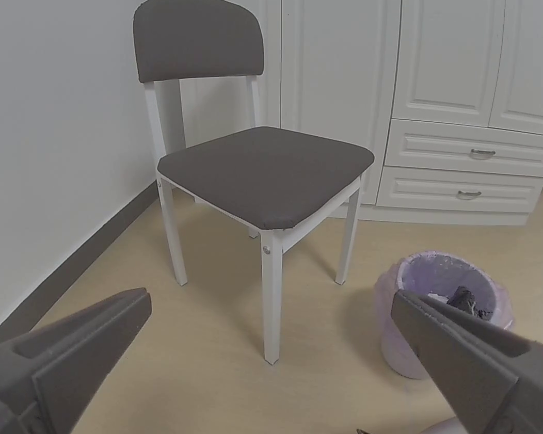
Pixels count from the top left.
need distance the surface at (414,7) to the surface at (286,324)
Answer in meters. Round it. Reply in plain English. Roughly 1.04 m.
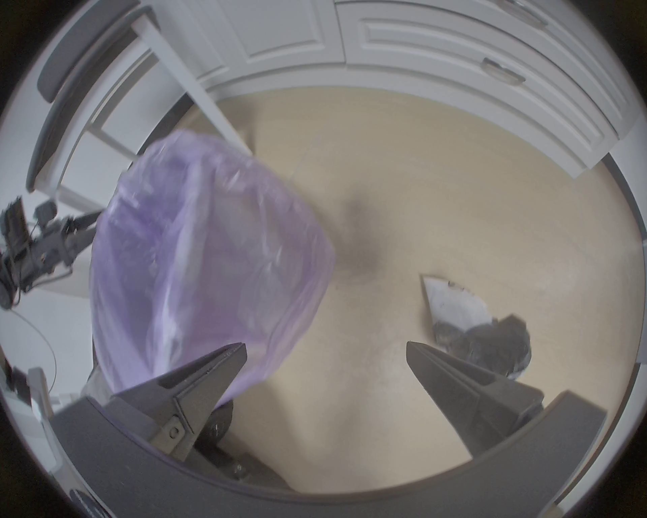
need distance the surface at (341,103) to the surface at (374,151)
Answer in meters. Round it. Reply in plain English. Roughly 0.22 m.
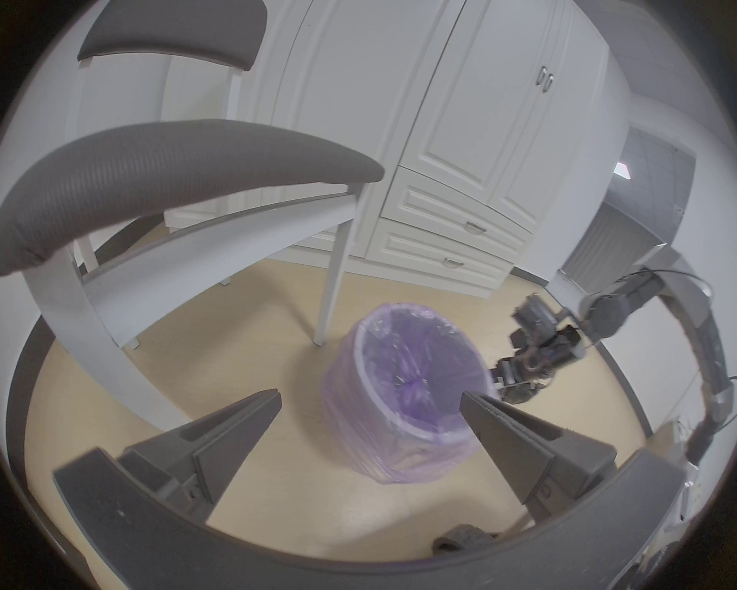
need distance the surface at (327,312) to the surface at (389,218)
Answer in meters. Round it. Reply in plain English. Roughly 0.43 m.
